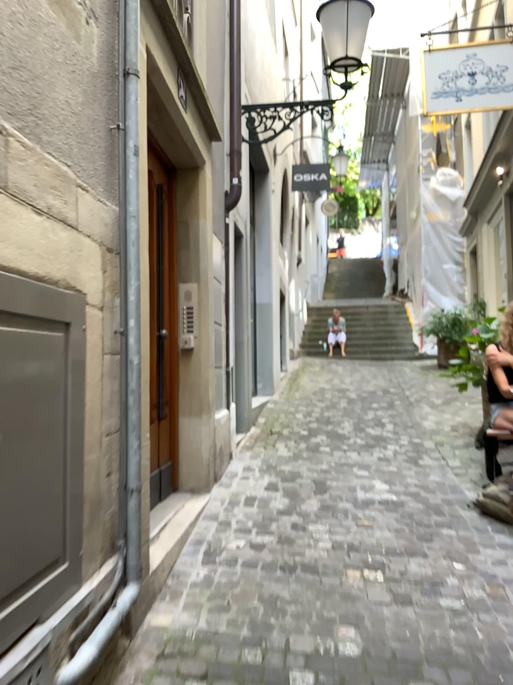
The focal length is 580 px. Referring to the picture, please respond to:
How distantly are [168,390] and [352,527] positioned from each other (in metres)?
1.32

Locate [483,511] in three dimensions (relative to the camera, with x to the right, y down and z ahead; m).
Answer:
(1.37, 1.03, 3.50)

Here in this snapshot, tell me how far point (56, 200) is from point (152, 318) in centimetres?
170

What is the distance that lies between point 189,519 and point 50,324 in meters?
1.97

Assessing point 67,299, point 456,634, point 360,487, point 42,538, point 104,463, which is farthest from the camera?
point 360,487

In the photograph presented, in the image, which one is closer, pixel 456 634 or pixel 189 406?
pixel 456 634

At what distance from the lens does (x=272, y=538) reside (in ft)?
9.96

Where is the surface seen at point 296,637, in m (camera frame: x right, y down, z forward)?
(0.14, 1.10, 2.15)

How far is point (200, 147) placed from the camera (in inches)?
139

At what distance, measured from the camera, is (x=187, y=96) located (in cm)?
325

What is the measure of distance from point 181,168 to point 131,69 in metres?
1.47

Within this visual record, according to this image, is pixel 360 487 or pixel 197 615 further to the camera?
pixel 360 487

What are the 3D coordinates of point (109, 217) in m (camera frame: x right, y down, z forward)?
(-0.51, -0.42, 1.98)

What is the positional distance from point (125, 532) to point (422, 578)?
55.1 inches

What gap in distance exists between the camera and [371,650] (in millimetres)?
2078

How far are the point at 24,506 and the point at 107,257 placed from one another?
87 centimetres

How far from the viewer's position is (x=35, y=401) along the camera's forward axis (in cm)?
145

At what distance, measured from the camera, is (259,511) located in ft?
11.3

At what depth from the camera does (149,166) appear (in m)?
3.01

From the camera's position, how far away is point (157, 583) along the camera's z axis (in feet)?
8.18

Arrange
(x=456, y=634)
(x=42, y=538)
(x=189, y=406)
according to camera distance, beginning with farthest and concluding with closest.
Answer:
(x=189, y=406) → (x=456, y=634) → (x=42, y=538)

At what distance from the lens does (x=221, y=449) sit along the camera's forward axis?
4.35 metres

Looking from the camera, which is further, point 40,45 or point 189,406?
point 189,406
